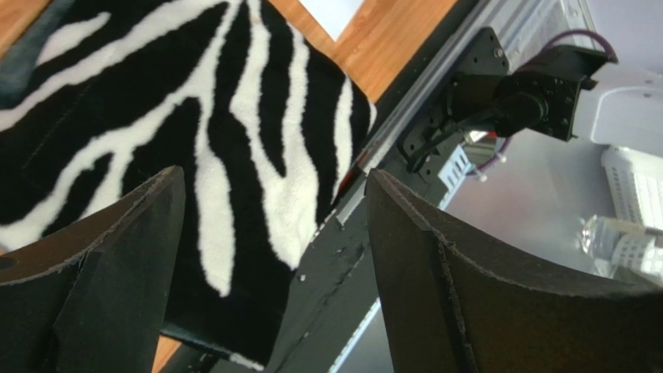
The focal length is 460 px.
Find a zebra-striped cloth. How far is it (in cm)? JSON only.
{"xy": [181, 80], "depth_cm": 30.2}
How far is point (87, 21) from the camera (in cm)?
29.0
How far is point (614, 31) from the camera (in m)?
0.679
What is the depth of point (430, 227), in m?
0.095
